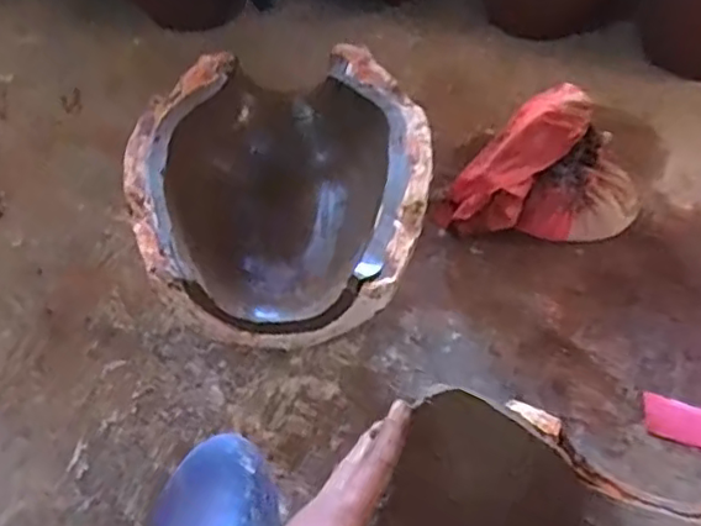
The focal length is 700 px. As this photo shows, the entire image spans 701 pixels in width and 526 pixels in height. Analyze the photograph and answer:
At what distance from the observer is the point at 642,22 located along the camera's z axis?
1.04 meters

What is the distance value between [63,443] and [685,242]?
703mm

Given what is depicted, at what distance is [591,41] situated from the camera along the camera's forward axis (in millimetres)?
1059

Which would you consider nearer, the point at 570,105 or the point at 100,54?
the point at 570,105

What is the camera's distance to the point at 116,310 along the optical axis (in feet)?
2.37

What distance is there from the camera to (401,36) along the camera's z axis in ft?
3.45

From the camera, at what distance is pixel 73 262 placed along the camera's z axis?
29.67 inches

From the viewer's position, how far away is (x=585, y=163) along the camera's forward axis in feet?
2.54

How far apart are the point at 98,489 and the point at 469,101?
2.224ft

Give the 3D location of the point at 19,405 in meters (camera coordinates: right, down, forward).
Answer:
(-0.315, 0.136, 0.646)

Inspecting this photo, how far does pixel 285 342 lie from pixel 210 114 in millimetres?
268

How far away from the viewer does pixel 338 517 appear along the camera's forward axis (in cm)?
40.2

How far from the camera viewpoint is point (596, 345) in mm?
735

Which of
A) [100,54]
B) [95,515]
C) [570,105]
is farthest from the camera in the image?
[100,54]

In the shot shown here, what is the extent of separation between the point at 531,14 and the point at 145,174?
2.222 ft

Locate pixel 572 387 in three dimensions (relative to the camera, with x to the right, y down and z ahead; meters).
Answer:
(0.217, 0.122, 0.704)

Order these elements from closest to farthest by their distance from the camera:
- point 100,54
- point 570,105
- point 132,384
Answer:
point 132,384, point 570,105, point 100,54

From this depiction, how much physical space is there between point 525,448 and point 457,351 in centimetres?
20.8

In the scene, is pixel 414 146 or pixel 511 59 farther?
pixel 511 59

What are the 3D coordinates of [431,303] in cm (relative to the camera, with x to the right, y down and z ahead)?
(8.6, 4.3, 75.6)

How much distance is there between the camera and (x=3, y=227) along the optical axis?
2.591ft

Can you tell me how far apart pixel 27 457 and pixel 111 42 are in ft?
2.12

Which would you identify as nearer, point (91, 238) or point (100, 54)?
point (91, 238)
